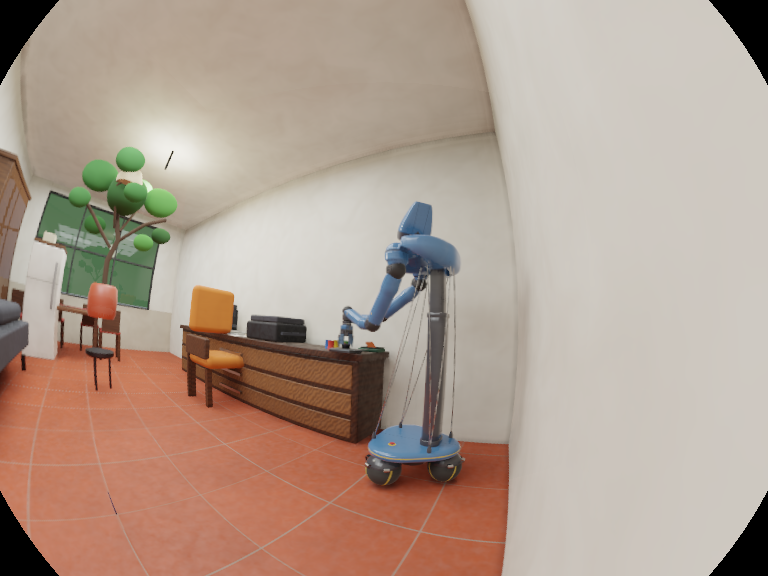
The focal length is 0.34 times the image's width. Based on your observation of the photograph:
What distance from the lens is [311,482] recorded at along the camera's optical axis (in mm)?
1221

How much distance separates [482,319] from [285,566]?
6.938 feet

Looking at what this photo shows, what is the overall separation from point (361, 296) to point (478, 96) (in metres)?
2.285

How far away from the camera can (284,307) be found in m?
3.062

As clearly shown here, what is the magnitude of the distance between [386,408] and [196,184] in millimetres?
4324

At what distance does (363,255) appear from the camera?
2693 mm

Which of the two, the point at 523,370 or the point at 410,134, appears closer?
the point at 523,370

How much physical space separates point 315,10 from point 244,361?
3349mm

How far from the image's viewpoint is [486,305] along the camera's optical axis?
2.089 m

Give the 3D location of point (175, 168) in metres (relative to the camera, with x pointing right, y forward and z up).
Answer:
(-3.132, 2.759, 1.795)

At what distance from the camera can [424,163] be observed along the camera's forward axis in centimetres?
257.9

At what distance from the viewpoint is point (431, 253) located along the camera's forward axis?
1352mm

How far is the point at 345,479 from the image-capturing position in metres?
1.308

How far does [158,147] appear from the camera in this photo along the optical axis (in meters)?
2.212

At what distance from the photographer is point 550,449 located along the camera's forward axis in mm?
480

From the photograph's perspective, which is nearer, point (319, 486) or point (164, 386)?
point (319, 486)

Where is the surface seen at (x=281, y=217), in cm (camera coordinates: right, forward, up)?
(-144.3, 340.3, 99.2)

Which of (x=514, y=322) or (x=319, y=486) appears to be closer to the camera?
(x=319, y=486)

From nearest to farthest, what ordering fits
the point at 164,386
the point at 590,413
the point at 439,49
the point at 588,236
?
the point at 590,413
the point at 588,236
the point at 439,49
the point at 164,386

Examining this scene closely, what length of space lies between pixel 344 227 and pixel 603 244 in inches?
109.12

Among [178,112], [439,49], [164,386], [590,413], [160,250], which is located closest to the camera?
[590,413]

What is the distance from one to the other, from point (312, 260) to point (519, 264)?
2227mm

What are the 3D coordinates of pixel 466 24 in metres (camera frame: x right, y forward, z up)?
(0.596, 1.131, 1.904)
